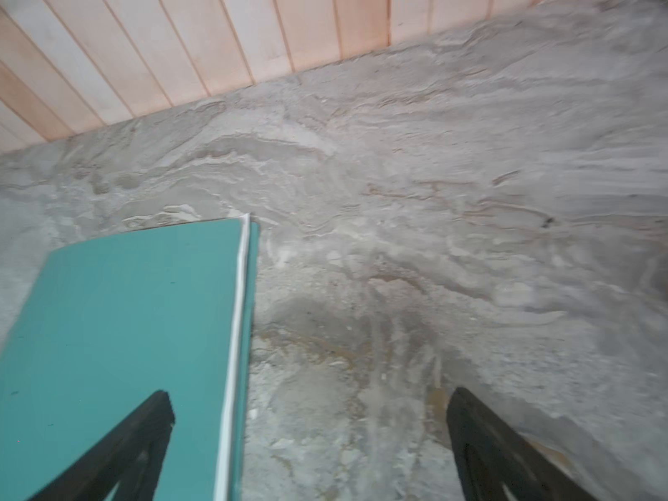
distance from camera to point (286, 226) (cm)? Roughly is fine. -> About 26 cm.
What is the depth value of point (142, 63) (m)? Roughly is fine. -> About 0.38 m.
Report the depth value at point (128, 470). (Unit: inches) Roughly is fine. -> About 3 in.
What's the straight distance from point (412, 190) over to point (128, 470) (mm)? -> About 241 mm.
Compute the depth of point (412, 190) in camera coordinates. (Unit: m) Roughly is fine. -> About 0.25 m.
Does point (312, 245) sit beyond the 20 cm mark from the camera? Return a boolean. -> True
